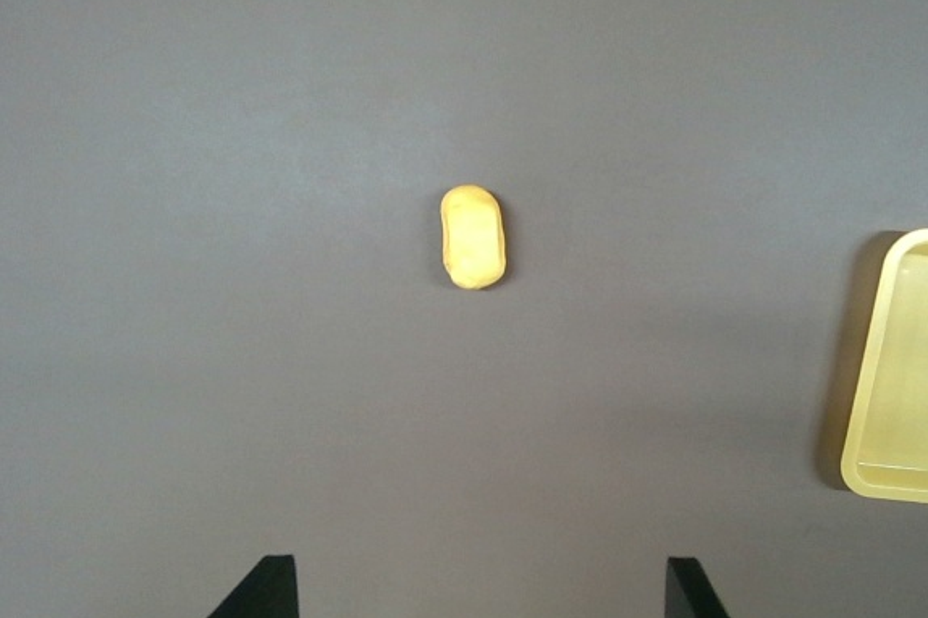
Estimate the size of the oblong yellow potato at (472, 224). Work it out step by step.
Real span ≈ 9.0 cm
Opposite edges: (471, 184), (475, 288)
Span in pixels = sqrt((475 - 471)^2 + (288 - 184)^2) = 104 px
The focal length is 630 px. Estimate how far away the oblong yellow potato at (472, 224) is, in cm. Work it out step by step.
Depth = focal length * real span / span in pixels = 630 * 9.0 / 104 = 54.5 cm
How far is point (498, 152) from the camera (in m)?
0.59
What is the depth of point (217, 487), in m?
0.65
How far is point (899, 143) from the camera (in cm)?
57.3
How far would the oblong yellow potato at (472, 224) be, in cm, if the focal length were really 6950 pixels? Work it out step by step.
Depth = focal length * real span / span in pixels = 6950 * 9.0 / 104 = 601.4 cm
